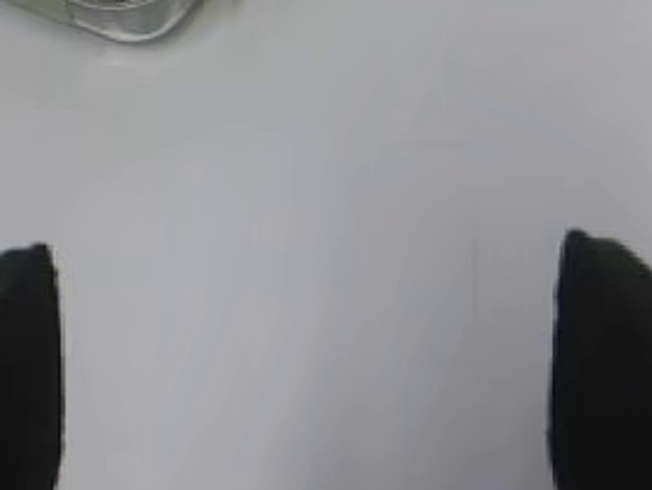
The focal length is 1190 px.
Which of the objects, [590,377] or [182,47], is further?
[182,47]

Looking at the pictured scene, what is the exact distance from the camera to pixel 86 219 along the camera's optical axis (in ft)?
1.25

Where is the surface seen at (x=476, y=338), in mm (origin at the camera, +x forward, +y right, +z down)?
(357, 44, 27)

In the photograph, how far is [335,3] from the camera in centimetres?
41.7

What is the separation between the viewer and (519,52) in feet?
1.32

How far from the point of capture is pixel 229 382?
0.35 m

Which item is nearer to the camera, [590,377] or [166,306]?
[590,377]

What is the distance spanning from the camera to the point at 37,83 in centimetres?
40.8

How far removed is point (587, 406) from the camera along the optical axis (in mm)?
111

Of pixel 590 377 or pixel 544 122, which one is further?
pixel 544 122

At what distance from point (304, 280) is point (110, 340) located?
6.1 cm

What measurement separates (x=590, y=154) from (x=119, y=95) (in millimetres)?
158

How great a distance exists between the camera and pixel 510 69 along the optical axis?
399 mm

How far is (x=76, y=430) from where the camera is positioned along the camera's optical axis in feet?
1.15

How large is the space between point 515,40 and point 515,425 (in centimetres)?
13.5

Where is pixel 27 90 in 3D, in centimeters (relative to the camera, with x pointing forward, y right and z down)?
(40.6, -10.3, -5.3)

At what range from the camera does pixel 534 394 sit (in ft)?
1.14

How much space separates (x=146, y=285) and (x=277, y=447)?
0.215ft

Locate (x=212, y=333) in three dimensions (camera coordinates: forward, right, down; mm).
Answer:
(362, -34, 26)

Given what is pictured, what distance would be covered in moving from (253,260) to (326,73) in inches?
2.89

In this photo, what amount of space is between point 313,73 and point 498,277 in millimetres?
96
